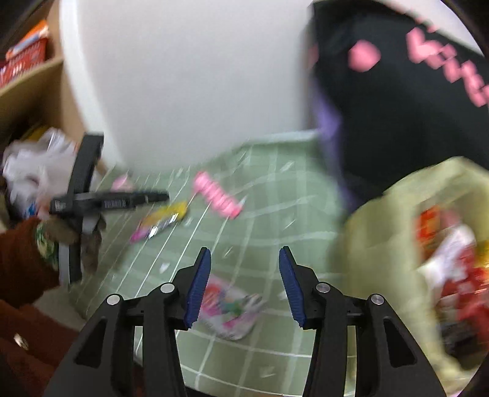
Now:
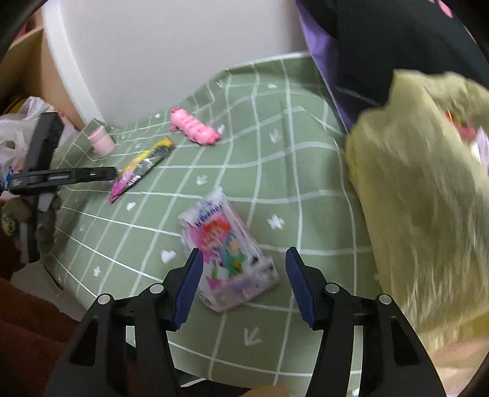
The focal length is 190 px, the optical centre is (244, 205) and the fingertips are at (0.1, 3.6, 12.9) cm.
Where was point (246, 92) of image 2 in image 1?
[265, 170]
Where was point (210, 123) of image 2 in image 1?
[233, 193]
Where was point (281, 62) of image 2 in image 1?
[297, 141]
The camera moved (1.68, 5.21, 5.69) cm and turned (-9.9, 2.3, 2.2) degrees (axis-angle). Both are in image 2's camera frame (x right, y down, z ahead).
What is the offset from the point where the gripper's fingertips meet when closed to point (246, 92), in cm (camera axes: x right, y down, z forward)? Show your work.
In image 1: (265, 170)
Lens distortion: too large to triangulate
Depth ≈ 23.7 cm
Right of the camera ≈ 0.4 cm
Down from the camera ≈ -16.1 cm
From the fingertips = (right, down, depth) − fingertips = (0.4, -16.1, 23.7) − (0.1, 3.6, 12.9) = (0.3, -19.7, 10.8) cm
Between the fingers? no
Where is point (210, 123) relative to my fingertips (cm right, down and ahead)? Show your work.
In image 1: (233, 193)
Lens distortion: too large to triangulate
Depth ≈ 28.7 cm
Right of the camera ≈ -5.6 cm
Down from the camera ≈ -13.5 cm
From the fingertips = (right, down, depth) − fingertips = (-5.6, -13.5, 28.7) − (0.1, 3.6, 12.9) = (-5.7, -17.1, 15.8) cm
Between the fingers? no
